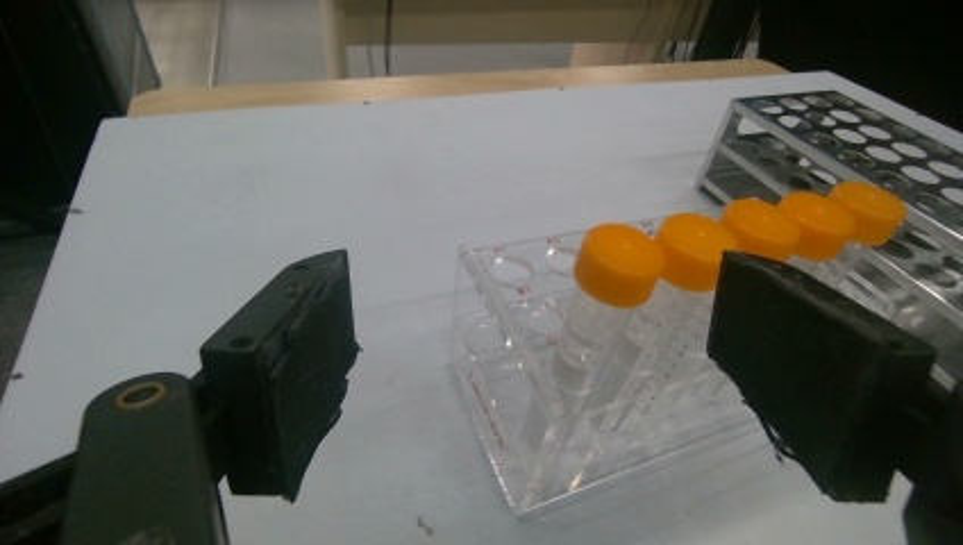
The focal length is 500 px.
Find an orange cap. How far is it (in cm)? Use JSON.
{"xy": [621, 262], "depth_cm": 11.9}
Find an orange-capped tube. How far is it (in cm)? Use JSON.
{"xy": [764, 230], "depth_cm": 13.4}
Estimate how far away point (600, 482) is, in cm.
20.4
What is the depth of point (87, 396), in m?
0.209
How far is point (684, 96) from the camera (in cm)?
52.7
